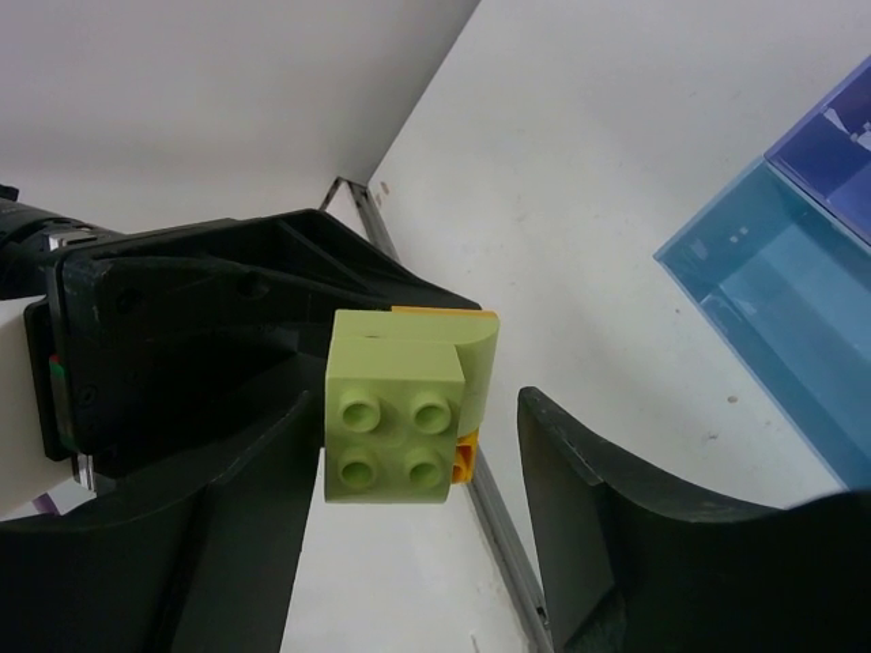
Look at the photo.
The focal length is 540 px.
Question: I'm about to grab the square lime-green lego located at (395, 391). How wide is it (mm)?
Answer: Approximately 31mm.

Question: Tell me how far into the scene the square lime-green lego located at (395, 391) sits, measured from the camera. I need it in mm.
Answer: Approximately 124mm.

